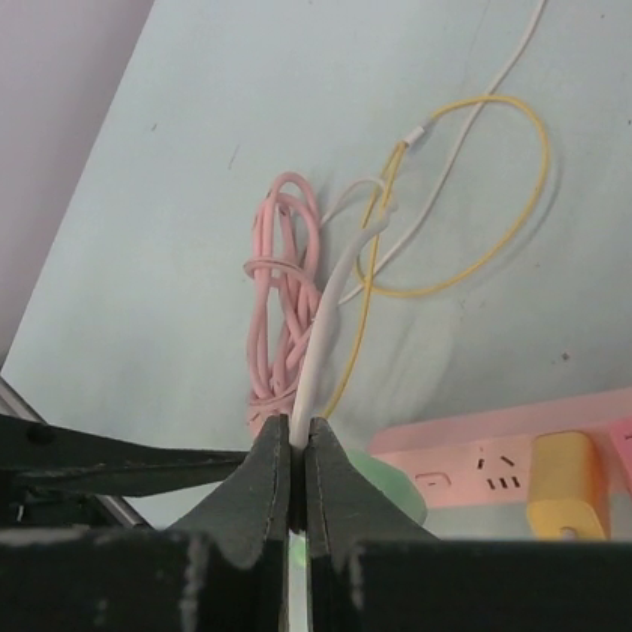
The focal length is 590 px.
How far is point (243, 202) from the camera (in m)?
0.501
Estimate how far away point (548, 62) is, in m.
0.362
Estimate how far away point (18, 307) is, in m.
0.726
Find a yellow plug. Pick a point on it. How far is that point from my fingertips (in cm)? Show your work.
Where the fingertips would meet: at (294, 424), depth ≈ 14.9 cm
Yellow plug: at (566, 507), depth ≈ 23.7 cm
Forward = object depth - fingertip depth = 23.7 - 14.9 = 8.8 cm
Right of the fingertips ≈ 11.0 cm
Down from the fingertips ≈ 4.4 cm
Distance = √(forward² + right² + down²) = √(8.8² + 11.0² + 4.4²) = 14.8 cm
